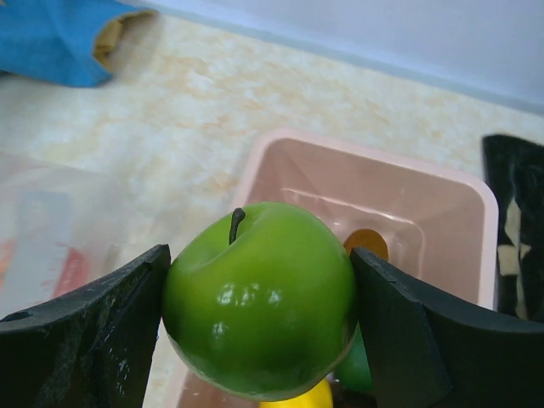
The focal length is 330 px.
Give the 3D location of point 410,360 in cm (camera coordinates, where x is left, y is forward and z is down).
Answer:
(-3.8, 9.0, 4.2)

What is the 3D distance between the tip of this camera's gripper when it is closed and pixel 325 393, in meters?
0.22

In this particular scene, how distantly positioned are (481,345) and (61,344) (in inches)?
3.25

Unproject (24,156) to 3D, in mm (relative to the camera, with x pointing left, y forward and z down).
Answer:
(339, 450, -68)

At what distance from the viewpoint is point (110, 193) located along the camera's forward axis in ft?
1.42

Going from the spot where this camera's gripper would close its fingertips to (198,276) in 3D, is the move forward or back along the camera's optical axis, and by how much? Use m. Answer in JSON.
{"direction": "back", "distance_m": 0.040}

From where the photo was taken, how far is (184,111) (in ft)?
1.56

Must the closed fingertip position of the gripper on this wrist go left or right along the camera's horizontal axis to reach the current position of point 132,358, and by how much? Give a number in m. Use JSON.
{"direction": "left", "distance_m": 0.040}

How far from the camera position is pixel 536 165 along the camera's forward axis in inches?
16.65

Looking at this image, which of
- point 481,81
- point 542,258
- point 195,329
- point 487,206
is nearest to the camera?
point 195,329

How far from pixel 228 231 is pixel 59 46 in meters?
0.49

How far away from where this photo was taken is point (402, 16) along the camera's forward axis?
0.45 metres

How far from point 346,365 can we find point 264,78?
1.297 ft

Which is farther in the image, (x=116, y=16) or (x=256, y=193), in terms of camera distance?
(x=116, y=16)

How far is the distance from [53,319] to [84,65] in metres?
0.48

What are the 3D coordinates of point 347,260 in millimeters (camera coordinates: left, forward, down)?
(-29, 128, 21)

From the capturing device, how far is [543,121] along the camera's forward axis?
0.48 meters

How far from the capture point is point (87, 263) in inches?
15.88

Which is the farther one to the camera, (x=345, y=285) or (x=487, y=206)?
(x=487, y=206)

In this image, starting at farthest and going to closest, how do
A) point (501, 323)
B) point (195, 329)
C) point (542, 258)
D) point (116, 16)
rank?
1. point (116, 16)
2. point (542, 258)
3. point (195, 329)
4. point (501, 323)

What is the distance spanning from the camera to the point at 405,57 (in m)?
0.51

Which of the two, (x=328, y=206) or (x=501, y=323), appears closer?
(x=501, y=323)

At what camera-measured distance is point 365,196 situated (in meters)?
0.39

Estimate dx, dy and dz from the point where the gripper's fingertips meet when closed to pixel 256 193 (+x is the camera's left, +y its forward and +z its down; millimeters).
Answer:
(11, 158, -32)

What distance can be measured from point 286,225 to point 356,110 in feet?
1.33

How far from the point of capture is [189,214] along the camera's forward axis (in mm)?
424

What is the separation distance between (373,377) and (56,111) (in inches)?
21.04
